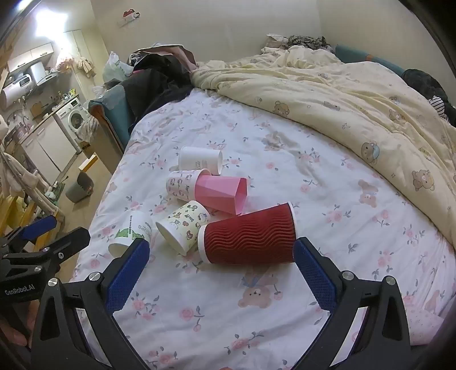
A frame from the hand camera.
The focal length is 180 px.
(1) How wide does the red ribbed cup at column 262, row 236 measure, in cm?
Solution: Something like 7 cm.
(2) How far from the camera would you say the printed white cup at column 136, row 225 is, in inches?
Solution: About 10 in from the camera.
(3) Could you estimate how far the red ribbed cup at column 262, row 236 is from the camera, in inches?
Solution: About 8 in.
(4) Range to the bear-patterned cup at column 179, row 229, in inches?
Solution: Estimated at 10 in.
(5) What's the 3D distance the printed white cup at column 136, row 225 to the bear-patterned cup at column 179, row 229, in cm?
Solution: Estimated: 8 cm.
